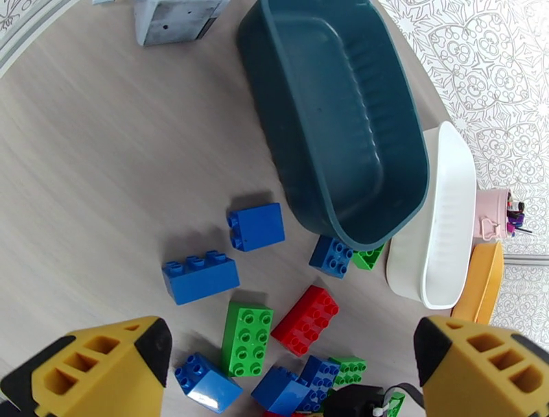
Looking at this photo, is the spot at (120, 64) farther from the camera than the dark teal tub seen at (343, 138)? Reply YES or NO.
NO

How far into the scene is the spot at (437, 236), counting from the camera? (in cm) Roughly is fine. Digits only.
42

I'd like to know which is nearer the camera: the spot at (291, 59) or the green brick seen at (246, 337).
green brick seen at (246, 337)

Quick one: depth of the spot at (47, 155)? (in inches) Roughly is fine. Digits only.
6

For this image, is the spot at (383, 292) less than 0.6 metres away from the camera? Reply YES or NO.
YES

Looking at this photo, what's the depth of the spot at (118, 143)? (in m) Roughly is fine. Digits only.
0.17

